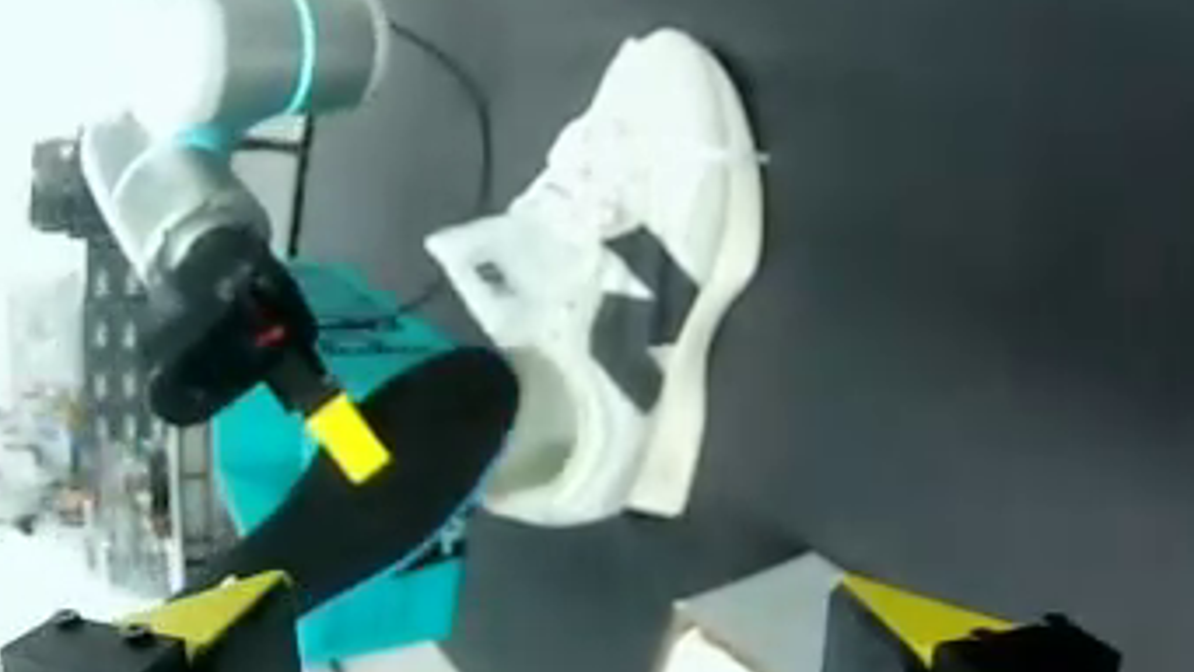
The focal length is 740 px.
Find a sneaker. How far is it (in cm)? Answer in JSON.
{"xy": [614, 274], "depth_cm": 37.8}
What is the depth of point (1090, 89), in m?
0.244
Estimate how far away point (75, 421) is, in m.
2.875
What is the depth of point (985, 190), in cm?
28.8
